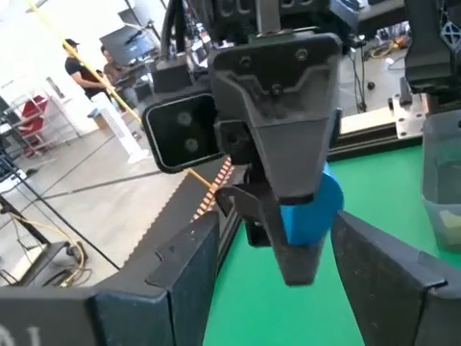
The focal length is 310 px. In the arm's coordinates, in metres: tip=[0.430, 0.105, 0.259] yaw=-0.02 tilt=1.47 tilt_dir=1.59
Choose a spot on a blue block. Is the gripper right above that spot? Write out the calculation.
Blue block: at (314, 213)
Spot straight below the gripper: (304, 286)
Offset right in the picture: about 0.014 m
Offset up in the picture: about 0.018 m
Picture right, in the arm's axes = (cos(yaw), sin(yaw)) = (cos(-0.02), sin(-0.02)) = (1.000, -0.020)
Picture up, in the arm's axes = (-sin(yaw), cos(yaw)) = (0.020, 1.000)
Move = offset right * picture right + offset up * picture up = 0.014 * (1.000, -0.020) + 0.018 * (0.020, 1.000) = (0.014, 0.018) m
Target = tip + move = (0.430, 0.105) + (0.014, 0.018) = (0.444, 0.123) m
Length of the move = sqrt(0.014^2 + 0.018^2) = 0.023 m
Lined up (within 0.02 m)? 0.023 >= 0.02, so no
